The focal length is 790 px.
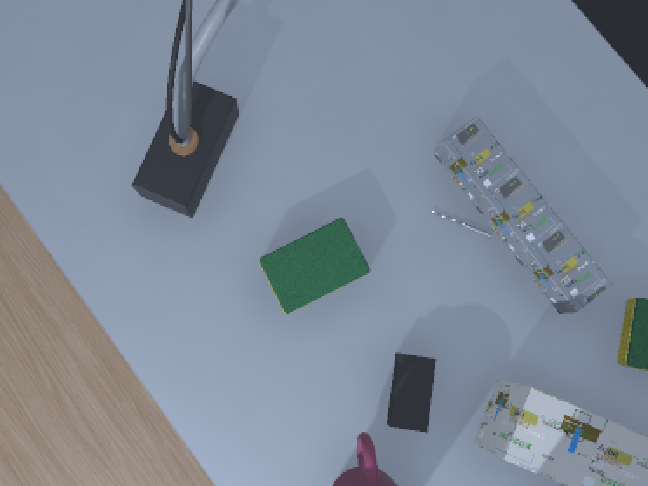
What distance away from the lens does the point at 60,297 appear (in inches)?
65.33

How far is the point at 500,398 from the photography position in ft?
2.357

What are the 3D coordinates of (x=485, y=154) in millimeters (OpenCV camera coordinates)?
(145, -81, 730)

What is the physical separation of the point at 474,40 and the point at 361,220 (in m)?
0.211

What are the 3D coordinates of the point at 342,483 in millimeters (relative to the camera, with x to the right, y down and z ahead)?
(15, 210, 697)

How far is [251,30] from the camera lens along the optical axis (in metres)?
0.776

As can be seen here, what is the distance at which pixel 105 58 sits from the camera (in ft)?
2.503

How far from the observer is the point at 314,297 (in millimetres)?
713

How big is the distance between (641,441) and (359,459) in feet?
0.746

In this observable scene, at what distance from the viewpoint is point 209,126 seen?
702 millimetres

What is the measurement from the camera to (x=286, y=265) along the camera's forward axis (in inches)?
28.15

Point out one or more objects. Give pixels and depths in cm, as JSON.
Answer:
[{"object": "box", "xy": [603, 460], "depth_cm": 65.1}, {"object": "sponge", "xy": [314, 265], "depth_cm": 71.7}]

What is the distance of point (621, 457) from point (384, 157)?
328 millimetres

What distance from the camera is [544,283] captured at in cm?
74.2
